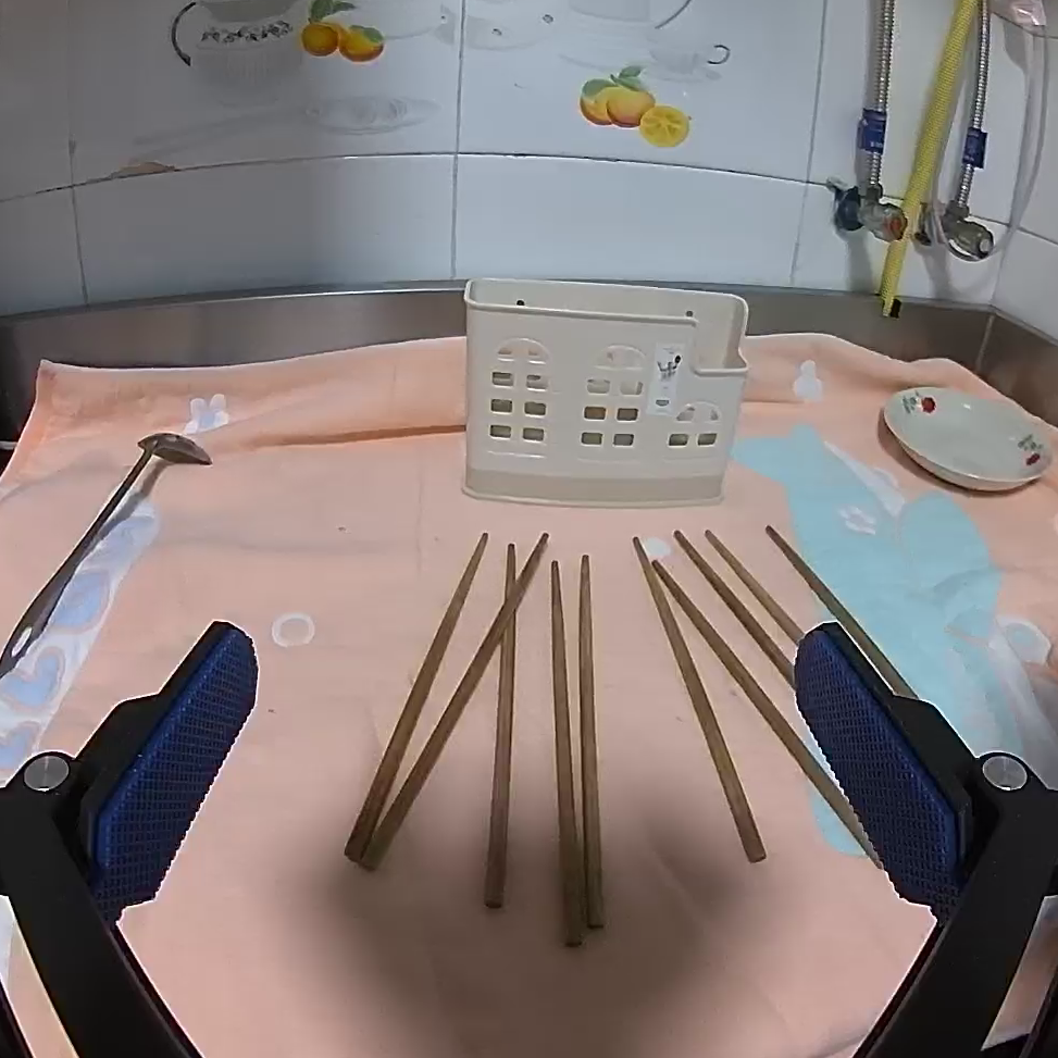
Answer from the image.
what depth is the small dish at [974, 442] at The distance from the camera to the small dish at [974, 442] is 57.1 cm.
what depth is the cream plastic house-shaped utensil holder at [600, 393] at The distance from the camera to the cream plastic house-shaped utensil holder at [600, 393] is 43.4 cm.
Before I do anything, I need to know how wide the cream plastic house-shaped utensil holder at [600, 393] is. The width of the cream plastic house-shaped utensil holder at [600, 393] is 18.8 cm.
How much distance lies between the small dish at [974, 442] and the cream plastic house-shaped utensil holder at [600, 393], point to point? In the real scene, the small dish at [974, 442] and the cream plastic house-shaped utensil holder at [600, 393] are separated by 43.1 cm, point to point.
